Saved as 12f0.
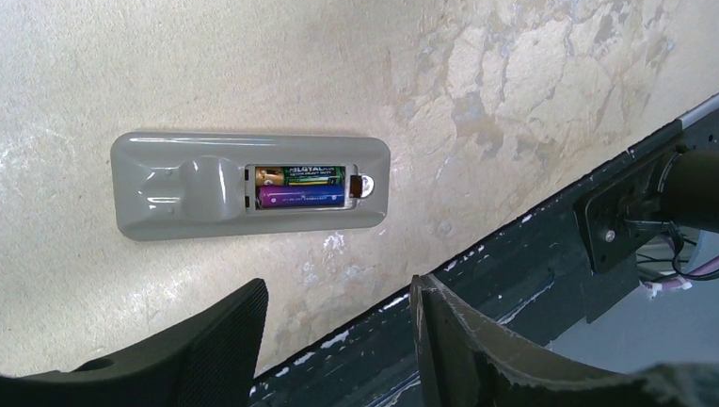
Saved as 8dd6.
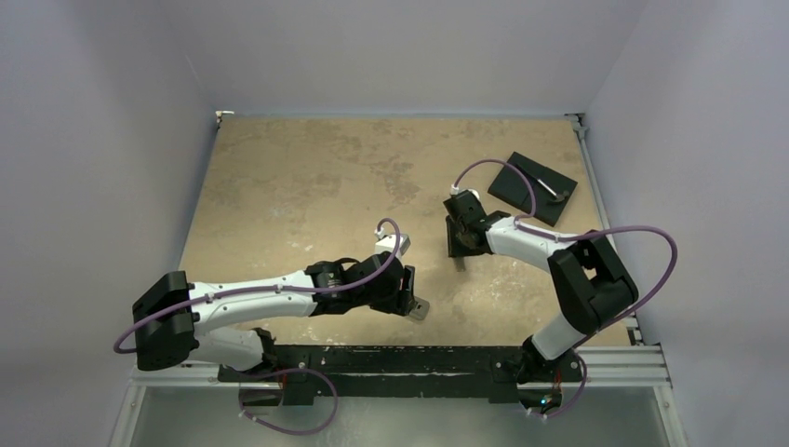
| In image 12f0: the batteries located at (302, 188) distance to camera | 20.1 cm. |
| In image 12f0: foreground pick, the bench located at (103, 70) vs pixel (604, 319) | The bench located at (103, 70). |
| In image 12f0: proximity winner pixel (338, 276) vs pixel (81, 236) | Pixel (81, 236). |
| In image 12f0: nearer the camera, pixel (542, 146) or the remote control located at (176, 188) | The remote control located at (176, 188). |
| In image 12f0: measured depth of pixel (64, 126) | 17.6 cm. |
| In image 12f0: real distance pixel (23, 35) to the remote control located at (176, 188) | 8.3 cm. |
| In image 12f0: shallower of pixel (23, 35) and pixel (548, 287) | Pixel (23, 35). |
